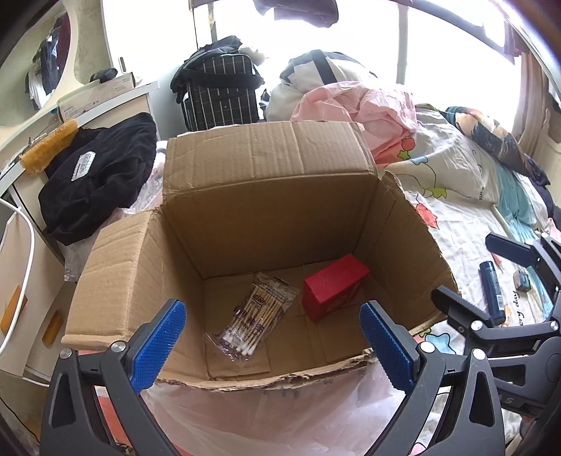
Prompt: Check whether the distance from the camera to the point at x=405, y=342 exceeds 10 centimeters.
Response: no

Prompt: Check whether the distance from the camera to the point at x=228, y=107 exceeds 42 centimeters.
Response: yes

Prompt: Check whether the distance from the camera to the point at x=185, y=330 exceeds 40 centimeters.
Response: no

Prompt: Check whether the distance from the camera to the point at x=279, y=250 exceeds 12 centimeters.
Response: yes

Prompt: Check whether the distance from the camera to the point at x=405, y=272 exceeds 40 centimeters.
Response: no

